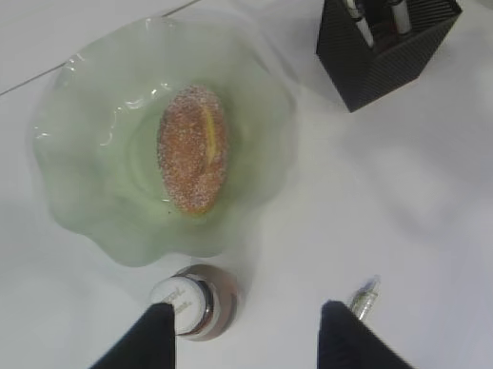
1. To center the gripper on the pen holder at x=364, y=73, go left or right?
right
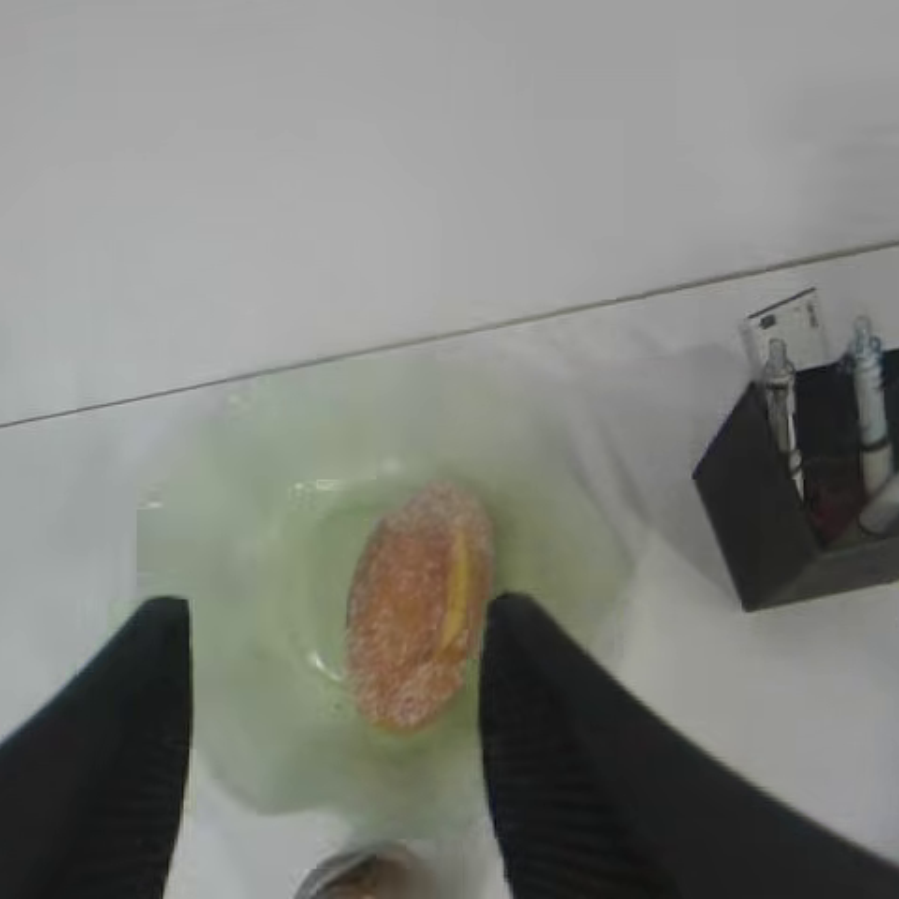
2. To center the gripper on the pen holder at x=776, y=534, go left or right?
right
